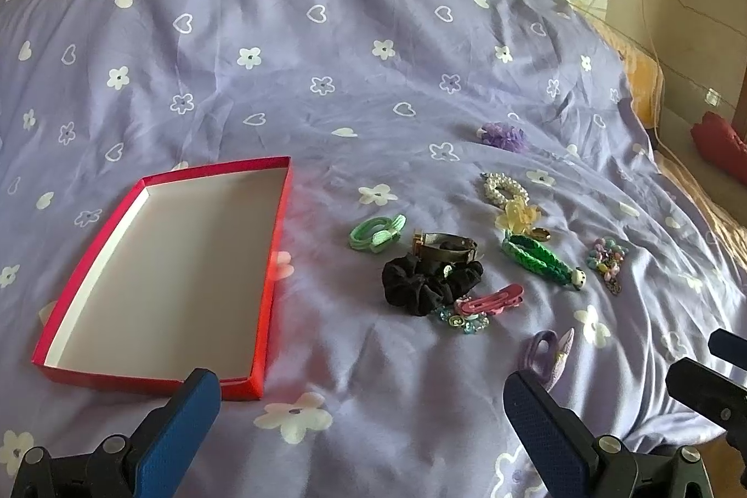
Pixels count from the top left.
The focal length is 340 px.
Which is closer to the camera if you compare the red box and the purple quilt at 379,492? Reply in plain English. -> In this photo, of the red box and the purple quilt, the one closer to the camera is the purple quilt.
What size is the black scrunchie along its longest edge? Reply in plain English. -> The longest side of the black scrunchie is approximately 6.8 cm.
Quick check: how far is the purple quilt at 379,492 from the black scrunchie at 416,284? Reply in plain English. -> The straight-line distance between the purple quilt at 379,492 and the black scrunchie at 416,284 is 14.8 cm.
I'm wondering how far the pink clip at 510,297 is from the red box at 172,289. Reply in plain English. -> The actual distance between the red box at 172,289 and the pink clip at 510,297 is close to 28.5 cm.
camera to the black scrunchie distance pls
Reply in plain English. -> Seen from the camera, the black scrunchie lies at a depth of 24.7 cm.
